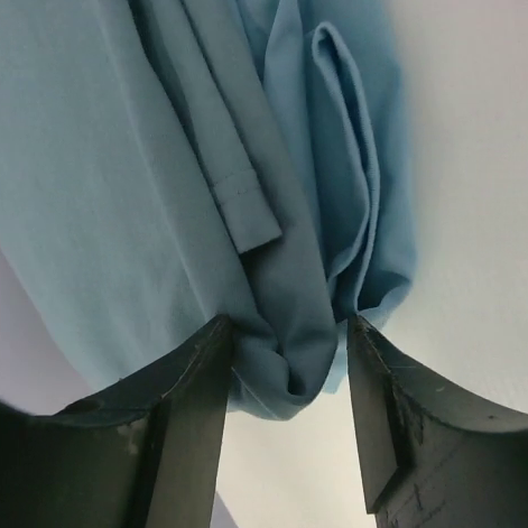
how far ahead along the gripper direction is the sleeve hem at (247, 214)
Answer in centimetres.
1.9
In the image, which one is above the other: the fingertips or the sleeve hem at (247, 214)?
the sleeve hem at (247, 214)
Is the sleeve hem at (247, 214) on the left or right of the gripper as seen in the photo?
left
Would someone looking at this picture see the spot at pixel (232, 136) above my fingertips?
yes
